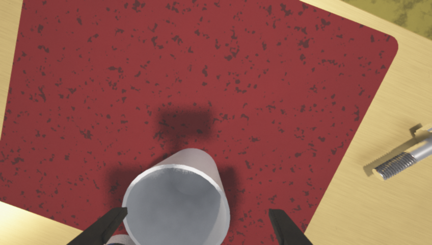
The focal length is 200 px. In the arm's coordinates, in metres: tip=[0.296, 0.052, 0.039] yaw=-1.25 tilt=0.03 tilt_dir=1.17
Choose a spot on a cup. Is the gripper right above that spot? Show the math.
Cup: pixel (178, 203)
Going straight down, the gripper lands at: (213, 141)
Gap right in the picture ≈ -0.040 m
Gap up in the picture ≈ -0.068 m
Picture right, in the arm's axes = (cos(yaw), sin(yaw)) = (cos(-1.25), sin(-1.25)) = (0.315, -0.949)
Picture up, in the arm's axes = (-sin(yaw), cos(yaw)) = (0.949, 0.315)
Move = gap right × picture right + gap up × picture up = -0.040 × (0.315, -0.949) + (-0.068) × (0.949, 0.315) = (-0.077, 0.017) m
Target = tip + move = (0.296, 0.052) + (-0.077, 0.017) = (0.219, 0.069) m
Length of the move = √((-0.077)² + 0.017²) = 0.079 m
Lined up (within 0.02 m)? 0.079 ≥ 0.02, so no
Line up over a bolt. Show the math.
Bolt: pixel (407, 155)
Going straight down, the gripper lands at: (213, 141)
Gap right in the picture ≈ 0.211 m
Gap up in the picture ≈ -0.007 m
Picture right, in the arm's axes = (cos(yaw), sin(yaw)) = (cos(-1.25), sin(-1.25)) = (0.315, -0.949)
Picture up, in the arm's axes = (-sin(yaw), cos(yaw)) = (0.949, 0.315)
Move = gap right × picture right + gap up × picture up = 0.211 × (0.315, -0.949) + (-0.007) × (0.949, 0.315) = (0.060, -0.202) m
Target = tip + move = (0.296, 0.052) + (0.060, -0.202) = (0.356, -0.150) m
Length of the move = √(0.060² + (-0.202)²) = 0.211 m
Already lined up (within 0.02 m)? 0.211 ≥ 0.02, so no
